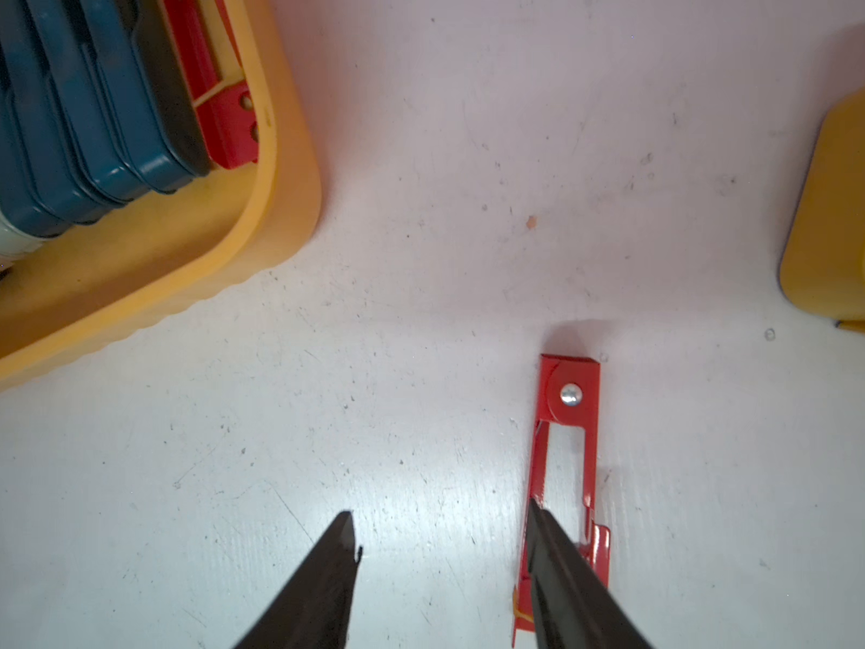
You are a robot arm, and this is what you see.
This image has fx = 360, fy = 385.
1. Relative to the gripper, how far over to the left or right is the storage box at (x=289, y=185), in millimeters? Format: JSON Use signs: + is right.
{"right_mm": -73}
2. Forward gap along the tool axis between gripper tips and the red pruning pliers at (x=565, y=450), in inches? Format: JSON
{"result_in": 3.5}
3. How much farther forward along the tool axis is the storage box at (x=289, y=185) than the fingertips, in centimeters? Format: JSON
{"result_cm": 10.6}
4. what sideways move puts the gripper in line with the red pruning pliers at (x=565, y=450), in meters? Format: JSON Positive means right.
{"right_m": 0.061}
